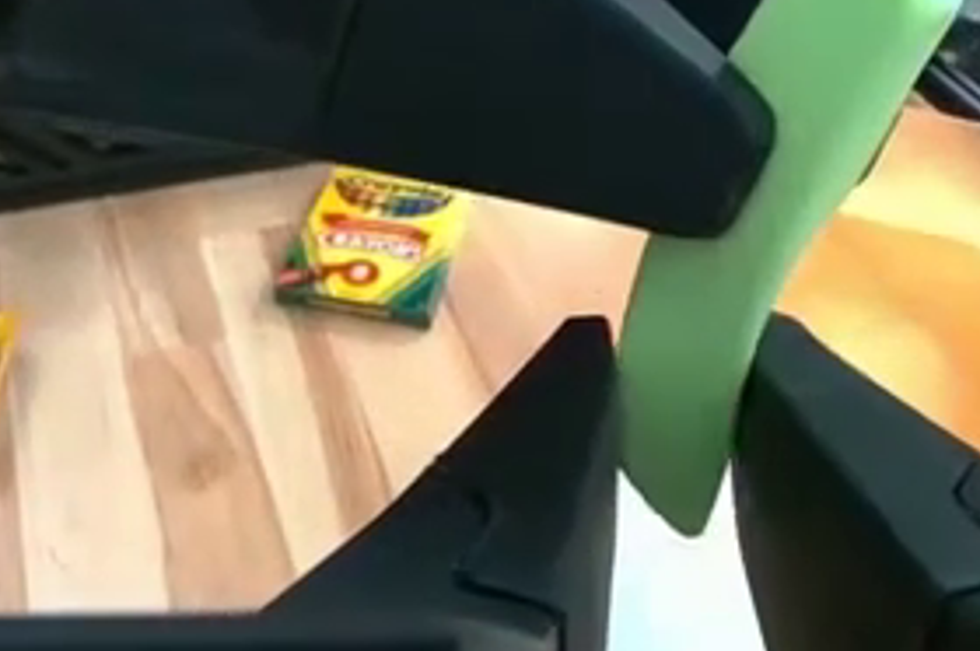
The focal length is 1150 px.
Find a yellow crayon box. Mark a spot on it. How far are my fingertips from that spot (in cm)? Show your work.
Where the fingertips would meet: pixel (693, 377), depth ≈ 10.9 cm
Yellow crayon box: pixel (383, 232), depth ≈ 54.5 cm
Forward = object depth − fingertip depth = 54.5 − 10.9 = 43.6 cm
Right of the fingertips ≈ -10.5 cm
Down from the fingertips ≈ 0.6 cm
Distance = √(forward² + right² + down²) = √(43.6² + (-10.5)² + 0.6²) = 44.9 cm
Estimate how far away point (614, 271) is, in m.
0.558
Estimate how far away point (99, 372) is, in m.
0.469
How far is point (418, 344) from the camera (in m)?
0.503
